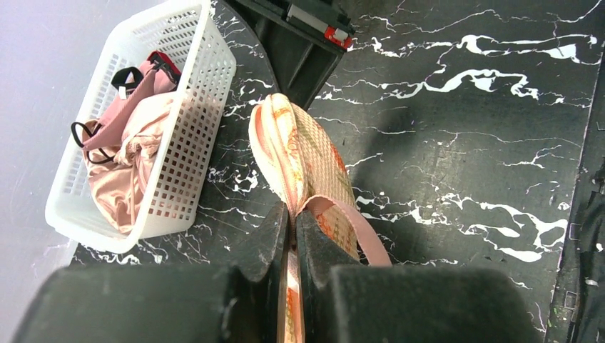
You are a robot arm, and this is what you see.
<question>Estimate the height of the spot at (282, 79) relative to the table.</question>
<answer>It's 12.3 centimeters up.</answer>
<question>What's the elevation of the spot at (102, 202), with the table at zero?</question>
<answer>It's 8.9 centimeters up.</answer>
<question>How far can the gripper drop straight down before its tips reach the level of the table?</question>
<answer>The tips are 17.8 centimeters up.</answer>
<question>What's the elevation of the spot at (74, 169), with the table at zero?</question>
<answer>It's 8.9 centimeters up.</answer>
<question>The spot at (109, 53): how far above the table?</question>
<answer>Its height is 9.8 centimeters.</answer>
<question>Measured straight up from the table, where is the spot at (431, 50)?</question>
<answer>It's 0.0 centimeters up.</answer>
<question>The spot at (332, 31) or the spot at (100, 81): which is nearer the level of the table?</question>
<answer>It's the spot at (100, 81).</answer>
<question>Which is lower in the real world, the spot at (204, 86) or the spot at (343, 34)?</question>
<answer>The spot at (204, 86) is lower.</answer>
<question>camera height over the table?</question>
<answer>The camera is at 30.3 centimeters.</answer>
